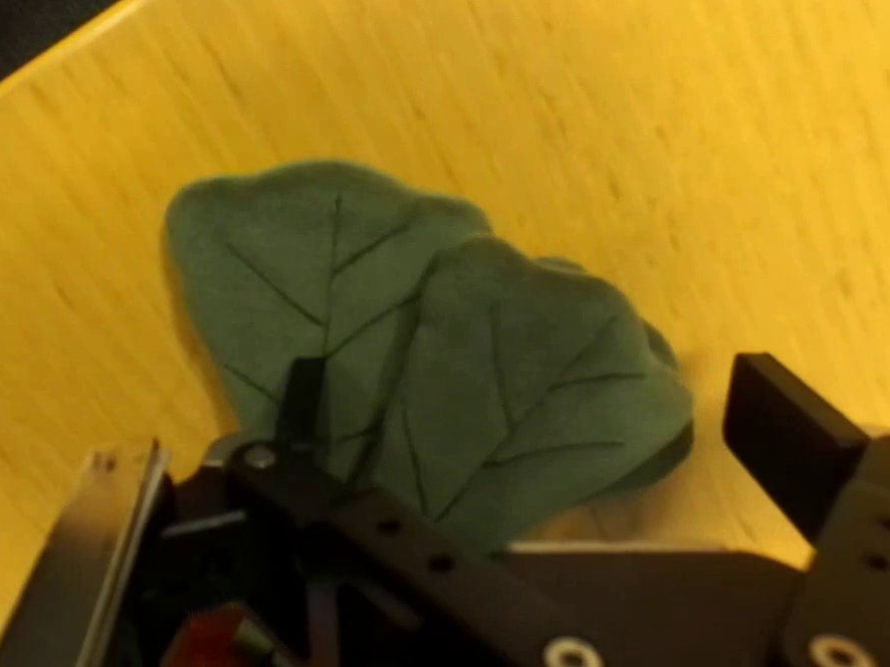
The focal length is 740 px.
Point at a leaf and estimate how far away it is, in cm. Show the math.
Pixel: (303, 241)
Endpoints: (169, 210), (407, 344)
Size in the image = √((407 − 169)² + (344 − 210)²) = 273 px
Physical size ≈ 5.7 cm
Depth = focal length × physical size ÷ size in the image = 740 × 5.7 ÷ 273 = 15.5 cm
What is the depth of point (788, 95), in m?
0.15
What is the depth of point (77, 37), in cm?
14.1
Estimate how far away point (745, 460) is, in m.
0.15
